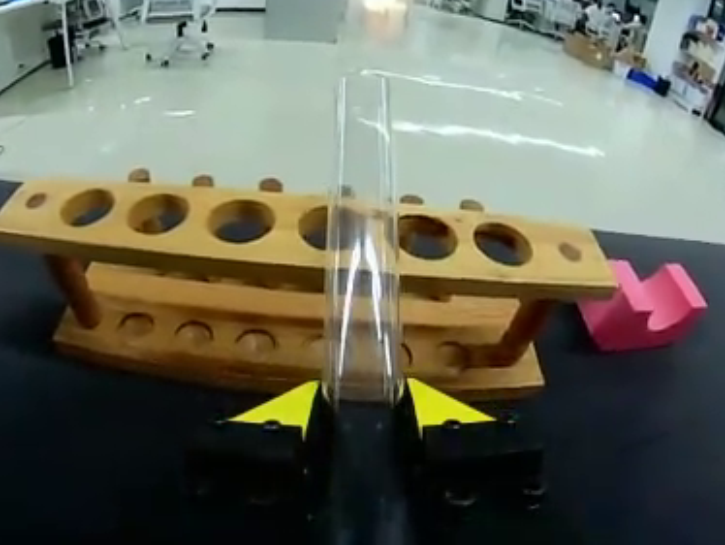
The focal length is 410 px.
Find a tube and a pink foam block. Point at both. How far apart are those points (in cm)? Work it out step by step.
Tube: at (363, 377), depth ≈ 10.2 cm
Pink foam block: at (625, 326), depth ≈ 19.6 cm
Offset across the image ≈ 14.4 cm
Depth offset = 19.6 − 10.2 = 9.4 cm
Straight-line distance = √(offset across the image² + depth offset²) = √(14.4² + 9.4²) = 17.2 cm
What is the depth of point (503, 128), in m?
2.614
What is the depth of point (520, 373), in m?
0.182
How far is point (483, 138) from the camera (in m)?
2.424
